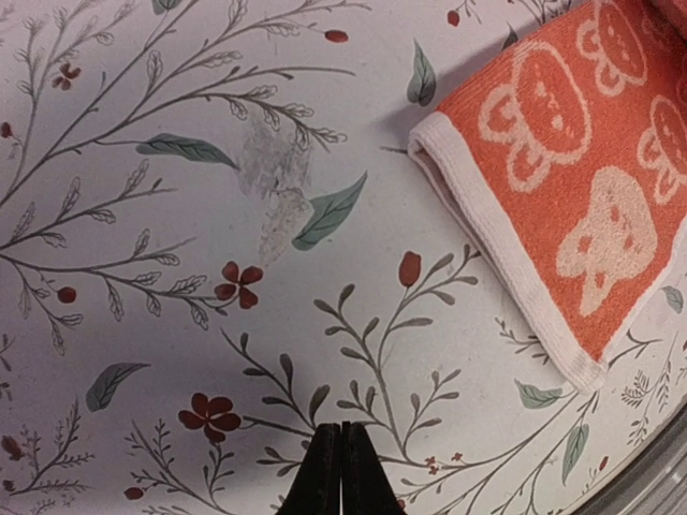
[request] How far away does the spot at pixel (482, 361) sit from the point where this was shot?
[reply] 12.1 cm
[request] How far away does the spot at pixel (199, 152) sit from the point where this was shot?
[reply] 10.7 cm
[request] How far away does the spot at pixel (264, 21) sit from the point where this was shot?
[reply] 10.9 cm
